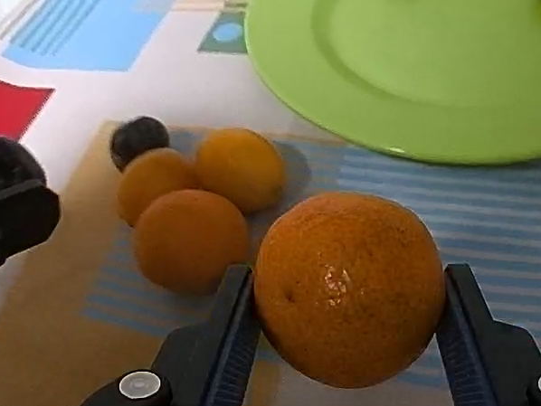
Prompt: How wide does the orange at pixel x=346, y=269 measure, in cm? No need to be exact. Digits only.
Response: 4

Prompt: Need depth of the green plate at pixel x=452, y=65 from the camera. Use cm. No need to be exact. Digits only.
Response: 26

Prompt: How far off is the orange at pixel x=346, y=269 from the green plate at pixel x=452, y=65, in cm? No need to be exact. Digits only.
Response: 18

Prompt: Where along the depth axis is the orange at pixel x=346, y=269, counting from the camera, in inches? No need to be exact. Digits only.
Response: 4

